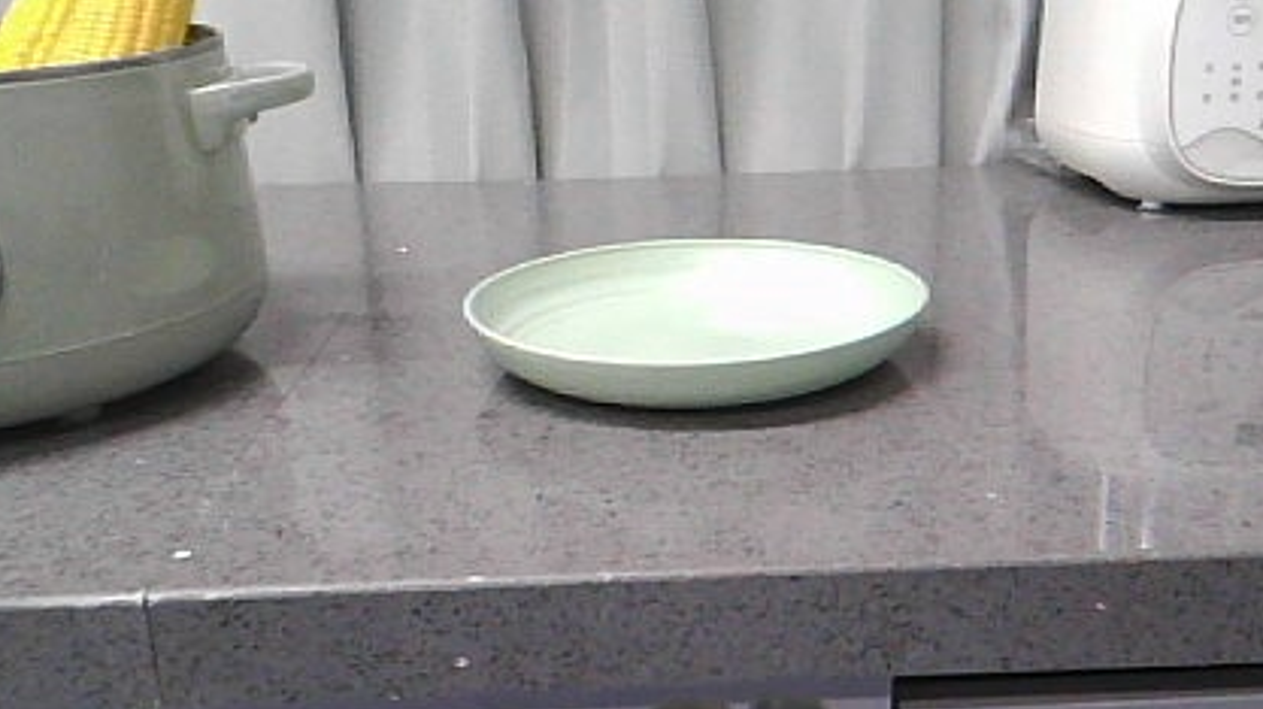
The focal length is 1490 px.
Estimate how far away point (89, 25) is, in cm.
61.1
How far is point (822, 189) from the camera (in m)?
0.986
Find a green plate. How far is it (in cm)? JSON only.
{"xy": [658, 322], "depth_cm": 67.1}
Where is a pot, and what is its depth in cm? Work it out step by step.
Location: (10, 246)
Edges: (15, 72), (64, 414)
Span in pixels = √((64 − 15)² + (414 − 72)²) = 345 px
Real span ≈ 12.3 cm
Depth = focal length × real span ÷ span in pixels = 1490 × 12.3 ÷ 345 = 53.1 cm
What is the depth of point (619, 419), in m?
0.575
